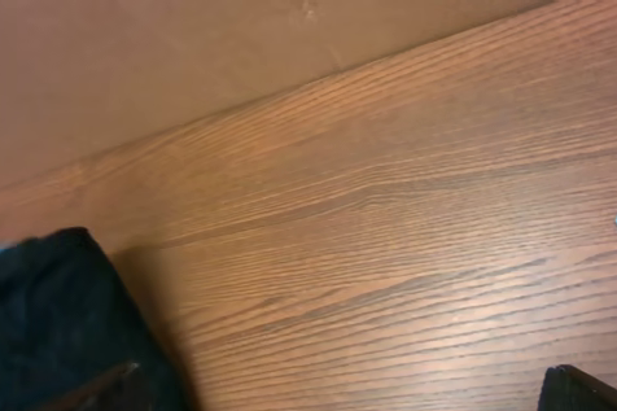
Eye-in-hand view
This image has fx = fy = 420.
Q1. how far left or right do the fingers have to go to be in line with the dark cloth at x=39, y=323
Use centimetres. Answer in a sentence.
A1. Seen from the wrist camera, the dark cloth at x=39, y=323 is offset from the fingertips by 28.7 centimetres left.

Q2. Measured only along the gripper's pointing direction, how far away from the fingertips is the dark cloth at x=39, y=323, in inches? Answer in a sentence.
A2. Only counting the approach direction, the dark cloth at x=39, y=323 is forward of the fingertip plane by 9.6 inches.

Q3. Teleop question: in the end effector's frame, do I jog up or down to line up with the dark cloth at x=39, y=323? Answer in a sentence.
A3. For pointing at the dark cloth at x=39, y=323, the required vertical shift in the gripper frame is down.

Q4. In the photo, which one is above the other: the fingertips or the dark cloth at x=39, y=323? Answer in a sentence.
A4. The dark cloth at x=39, y=323 appears above the fingertips in the photo.

